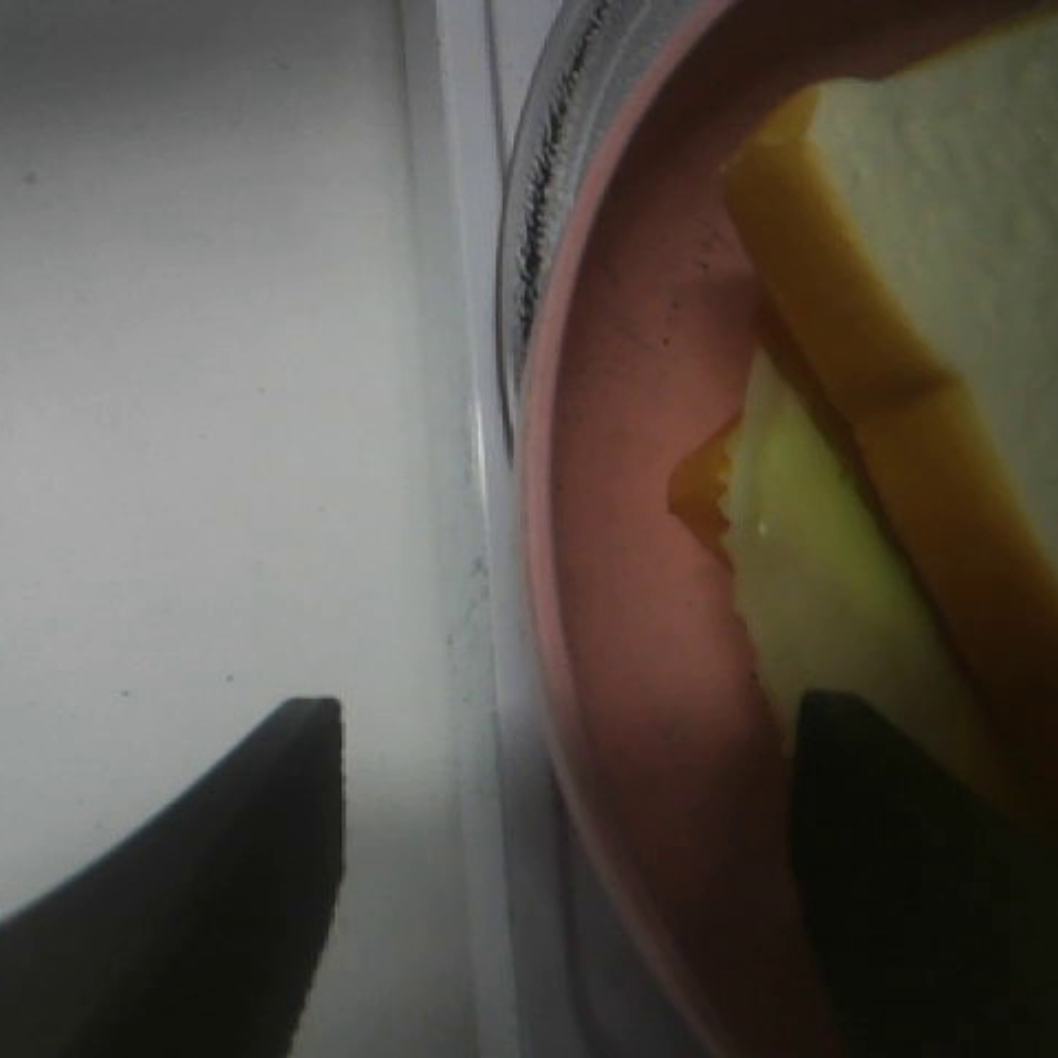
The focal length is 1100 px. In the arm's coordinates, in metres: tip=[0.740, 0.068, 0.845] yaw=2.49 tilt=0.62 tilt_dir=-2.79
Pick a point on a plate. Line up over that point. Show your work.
Plate: pixel (635, 554)
Going straight down, the gripper lands at: (385, 726)
Gap right in the picture ≈ 0.022 m
Gap up in the picture ≈ 0.028 m
Picture right, in the arm's axes = (cos(yaw), sin(yaw)) = (cos(2.49), sin(2.49)) = (-0.795, 0.606)
Picture up, in the arm's axes = (-sin(yaw), cos(yaw)) = (-0.606, -0.795)
Move = gap right · picture right + gap up · picture up = 0.022 · (-0.795, 0.606) + 0.028 · (-0.606, -0.795) = (-0.034, -0.009) m
Goal = tip + move = (0.740, 0.068) + (-0.034, -0.009) = (0.706, 0.059) m
Distance to move = √((-0.034)² + (-0.009)²) = 0.035 m
Lined up already (within 0.02 m)? 0.035 ≥ 0.02, so no
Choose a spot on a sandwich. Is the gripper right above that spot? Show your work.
Sandwich: pixel (1054, 265)
Going straight down, the gripper lands at: (385, 726)
Gap right in the picture ≈ 0.058 m
Gap up in the picture ≈ 0.061 m
Picture right, in the arm's axes = (cos(yaw), sin(yaw)) = (cos(2.49), sin(2.49)) = (-0.795, 0.606)
Picture up, in the arm's axes = (-sin(yaw), cos(yaw)) = (-0.606, -0.795)
Move = gap right · picture right + gap up · picture up = 0.058 · (-0.795, 0.606) + 0.061 · (-0.606, -0.795) = (-0.083, -0.013) m
Goal = tip + move = (0.740, 0.068) + (-0.083, -0.013) = (0.657, 0.055) m
Distance to move = √((-0.083)² + (-0.013)²) = 0.084 m
Lined up (within 0.02 m)? 0.084 ≥ 0.02, so no
